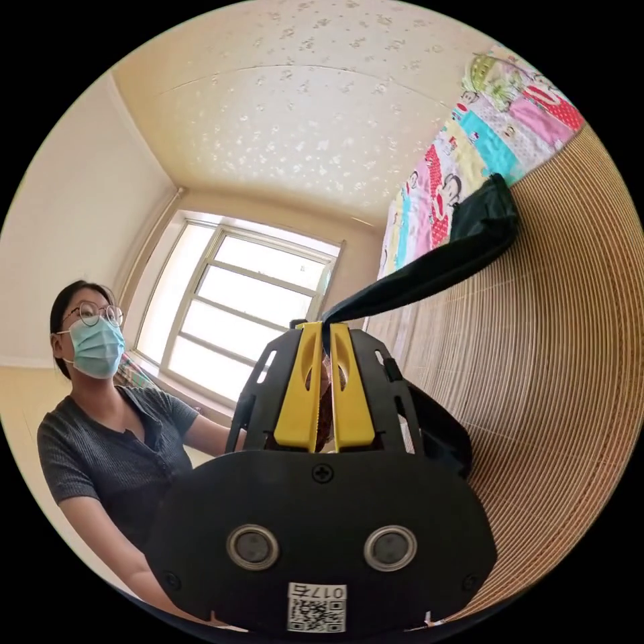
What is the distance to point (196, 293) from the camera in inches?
75.16

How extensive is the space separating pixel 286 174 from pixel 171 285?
1.871 m

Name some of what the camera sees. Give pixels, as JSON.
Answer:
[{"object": "patterned blanket", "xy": [469, 147]}, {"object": "pants", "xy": [436, 265]}]

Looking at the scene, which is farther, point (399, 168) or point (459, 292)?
point (399, 168)

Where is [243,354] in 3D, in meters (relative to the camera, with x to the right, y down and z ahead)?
(-0.778, 0.261, 1.867)

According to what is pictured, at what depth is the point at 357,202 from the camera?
1.481 metres

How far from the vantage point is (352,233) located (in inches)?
70.27

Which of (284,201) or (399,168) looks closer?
(399,168)

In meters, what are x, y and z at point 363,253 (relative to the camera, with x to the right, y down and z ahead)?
(0.462, -0.767, 1.763)

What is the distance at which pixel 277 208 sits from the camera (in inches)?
71.44

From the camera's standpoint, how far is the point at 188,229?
79.91 inches

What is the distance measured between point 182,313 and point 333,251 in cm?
184.9

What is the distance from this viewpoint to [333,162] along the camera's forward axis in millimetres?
1130

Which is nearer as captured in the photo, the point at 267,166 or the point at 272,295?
the point at 267,166

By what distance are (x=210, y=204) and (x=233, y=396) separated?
7.558 ft

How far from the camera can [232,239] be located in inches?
80.99

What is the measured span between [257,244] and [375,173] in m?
1.510

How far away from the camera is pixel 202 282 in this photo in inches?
76.79
